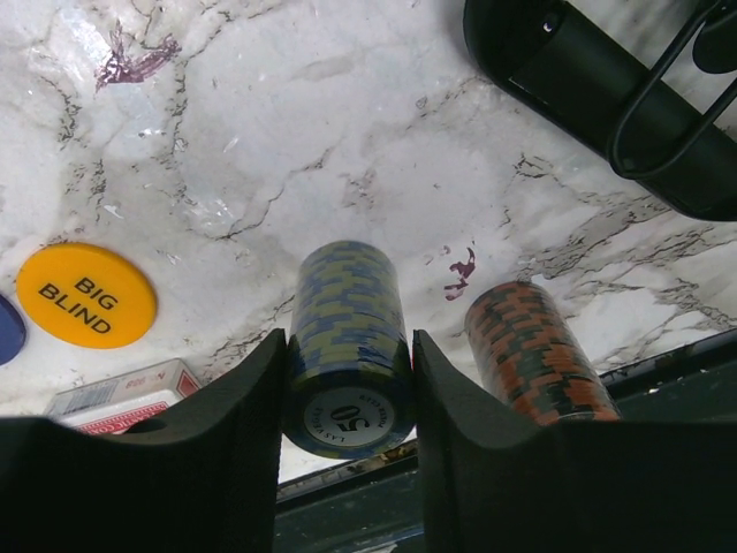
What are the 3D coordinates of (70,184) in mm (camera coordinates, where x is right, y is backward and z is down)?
(-102, -150, -33)

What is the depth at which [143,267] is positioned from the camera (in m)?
0.171

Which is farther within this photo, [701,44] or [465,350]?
[465,350]

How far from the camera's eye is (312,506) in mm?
278

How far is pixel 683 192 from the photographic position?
150mm

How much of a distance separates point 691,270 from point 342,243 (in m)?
0.150

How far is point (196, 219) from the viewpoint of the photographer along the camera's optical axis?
161 millimetres

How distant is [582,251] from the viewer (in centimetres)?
18.2

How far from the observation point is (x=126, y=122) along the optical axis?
141 mm

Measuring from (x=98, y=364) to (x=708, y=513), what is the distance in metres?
0.221

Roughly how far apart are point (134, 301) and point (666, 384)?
261 millimetres

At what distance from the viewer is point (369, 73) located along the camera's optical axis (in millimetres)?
138

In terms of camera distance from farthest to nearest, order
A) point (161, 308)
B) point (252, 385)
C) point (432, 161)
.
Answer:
point (161, 308) → point (432, 161) → point (252, 385)

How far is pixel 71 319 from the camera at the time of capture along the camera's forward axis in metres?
0.178

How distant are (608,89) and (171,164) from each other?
136 millimetres

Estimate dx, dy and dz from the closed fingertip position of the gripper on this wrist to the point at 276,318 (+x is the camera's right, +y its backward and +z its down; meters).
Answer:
(-0.033, -0.041, -0.004)

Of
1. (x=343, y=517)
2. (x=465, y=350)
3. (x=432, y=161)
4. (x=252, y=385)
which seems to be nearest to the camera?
(x=252, y=385)

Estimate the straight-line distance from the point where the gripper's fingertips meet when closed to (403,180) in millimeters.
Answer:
58

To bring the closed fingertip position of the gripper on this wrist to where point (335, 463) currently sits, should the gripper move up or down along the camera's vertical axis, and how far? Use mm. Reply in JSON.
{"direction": "down", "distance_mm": 83}

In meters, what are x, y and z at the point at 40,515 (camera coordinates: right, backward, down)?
(-0.029, -0.039, 0.020)

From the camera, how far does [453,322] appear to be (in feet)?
0.650

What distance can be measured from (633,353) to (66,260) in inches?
9.84

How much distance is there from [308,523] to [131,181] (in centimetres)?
23.6

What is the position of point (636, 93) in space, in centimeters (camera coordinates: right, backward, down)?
(7.3, -12.4, -5.2)

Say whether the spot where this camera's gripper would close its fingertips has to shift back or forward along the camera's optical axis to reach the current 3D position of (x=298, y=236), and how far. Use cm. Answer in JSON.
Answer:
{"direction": "forward", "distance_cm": 1.9}

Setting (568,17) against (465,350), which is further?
(465,350)

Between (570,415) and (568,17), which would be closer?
(568,17)
